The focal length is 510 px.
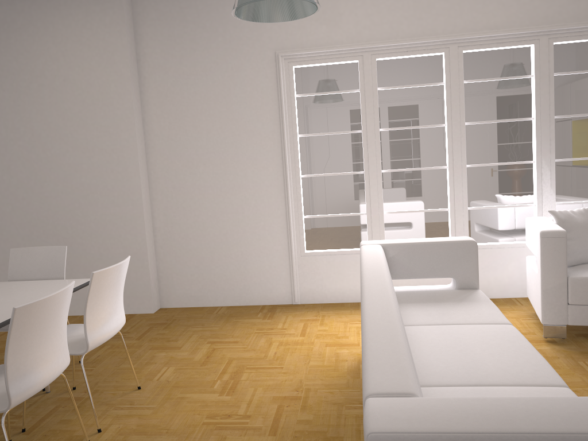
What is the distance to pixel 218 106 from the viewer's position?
16.7 feet

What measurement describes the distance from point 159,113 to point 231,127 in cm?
75

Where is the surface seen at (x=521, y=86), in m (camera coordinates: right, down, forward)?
(2.13, -1.15, 4.76)

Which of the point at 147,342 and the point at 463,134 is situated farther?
the point at 463,134

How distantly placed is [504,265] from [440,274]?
172 cm

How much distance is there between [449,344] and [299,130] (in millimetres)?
3031

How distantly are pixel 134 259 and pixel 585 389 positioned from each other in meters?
4.04

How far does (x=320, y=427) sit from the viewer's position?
2.81 m

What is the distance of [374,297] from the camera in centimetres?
224

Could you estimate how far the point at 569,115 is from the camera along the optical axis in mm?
4731

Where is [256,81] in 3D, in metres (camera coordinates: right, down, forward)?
(-0.36, -1.26, 5.01)

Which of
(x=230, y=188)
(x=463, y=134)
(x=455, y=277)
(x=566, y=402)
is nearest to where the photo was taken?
(x=566, y=402)

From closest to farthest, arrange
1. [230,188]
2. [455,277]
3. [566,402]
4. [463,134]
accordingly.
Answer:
[566,402] → [455,277] → [463,134] → [230,188]

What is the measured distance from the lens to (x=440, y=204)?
497cm

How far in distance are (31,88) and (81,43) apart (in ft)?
2.29

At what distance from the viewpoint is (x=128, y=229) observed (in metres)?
5.15

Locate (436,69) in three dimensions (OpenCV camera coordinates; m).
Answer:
(1.35, -1.33, 4.84)

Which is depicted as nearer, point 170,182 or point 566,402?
point 566,402

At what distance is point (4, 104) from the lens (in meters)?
5.17

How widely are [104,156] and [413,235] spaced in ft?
10.4

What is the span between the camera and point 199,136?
202 inches

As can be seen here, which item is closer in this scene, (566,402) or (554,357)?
(566,402)

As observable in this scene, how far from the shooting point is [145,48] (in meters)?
5.11
